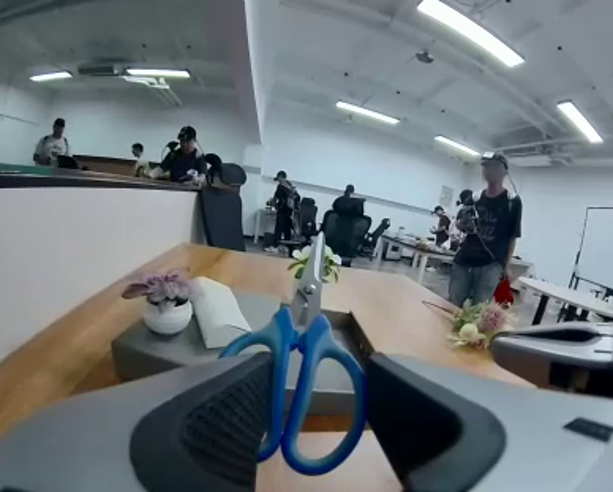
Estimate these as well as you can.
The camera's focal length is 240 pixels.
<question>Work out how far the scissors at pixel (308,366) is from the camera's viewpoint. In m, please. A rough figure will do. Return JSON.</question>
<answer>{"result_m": 0.10}</answer>
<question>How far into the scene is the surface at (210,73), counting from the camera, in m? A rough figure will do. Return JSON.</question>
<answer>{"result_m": 3.83}</answer>
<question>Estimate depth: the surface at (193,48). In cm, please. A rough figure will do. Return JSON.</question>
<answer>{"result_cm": 304}</answer>
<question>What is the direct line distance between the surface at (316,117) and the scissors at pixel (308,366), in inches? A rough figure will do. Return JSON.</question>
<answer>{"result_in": 219}</answer>
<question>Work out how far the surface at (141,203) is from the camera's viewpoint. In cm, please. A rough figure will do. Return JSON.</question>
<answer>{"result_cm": 53}</answer>
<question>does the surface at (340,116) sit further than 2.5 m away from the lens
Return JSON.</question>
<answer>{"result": true}</answer>
